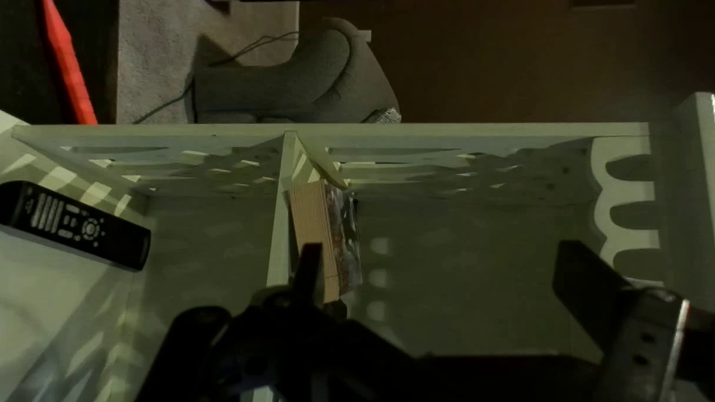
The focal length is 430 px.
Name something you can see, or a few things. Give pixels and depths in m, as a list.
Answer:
- remote [69, 225]: 0.496 m

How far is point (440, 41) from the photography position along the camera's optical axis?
8.323ft

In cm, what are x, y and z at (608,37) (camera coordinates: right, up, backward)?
(137.0, 89.2, -235.2)

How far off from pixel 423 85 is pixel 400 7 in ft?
1.72

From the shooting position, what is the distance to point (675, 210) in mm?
332

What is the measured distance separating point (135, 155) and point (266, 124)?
169 millimetres

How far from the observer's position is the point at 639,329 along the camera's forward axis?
94 mm

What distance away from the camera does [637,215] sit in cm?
34.2

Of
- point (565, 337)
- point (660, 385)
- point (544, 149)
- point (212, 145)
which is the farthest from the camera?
point (565, 337)

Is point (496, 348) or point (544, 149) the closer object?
point (544, 149)

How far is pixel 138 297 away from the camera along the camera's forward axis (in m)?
0.63

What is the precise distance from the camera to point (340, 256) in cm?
39.2

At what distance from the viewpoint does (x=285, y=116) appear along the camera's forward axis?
1.56 m

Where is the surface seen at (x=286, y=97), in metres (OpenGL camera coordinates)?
(-0.250, 0.366, -1.530)

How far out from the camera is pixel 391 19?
2.62m

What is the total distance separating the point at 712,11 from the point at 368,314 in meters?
2.76

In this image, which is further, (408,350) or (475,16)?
(475,16)

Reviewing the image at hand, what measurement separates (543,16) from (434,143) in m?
2.49
